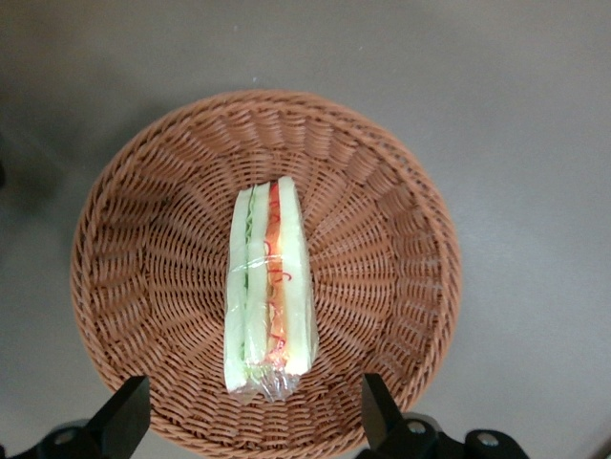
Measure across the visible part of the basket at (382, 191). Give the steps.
Physical size ≈ 28.8 cm
Opposite edges: (72, 274), (460, 274)
Size in pixels = 460 - 72 = 388 px
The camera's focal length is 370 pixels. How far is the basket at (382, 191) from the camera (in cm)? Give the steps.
Depth = focal length · physical size / size in pixels = 370 · 28.8 / 388 = 27.5 cm
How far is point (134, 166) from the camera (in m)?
0.262
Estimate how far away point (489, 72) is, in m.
0.308
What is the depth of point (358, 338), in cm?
32.5
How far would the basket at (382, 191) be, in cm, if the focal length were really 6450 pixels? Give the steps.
Depth = focal length · physical size / size in pixels = 6450 · 28.8 / 388 = 478.8 cm
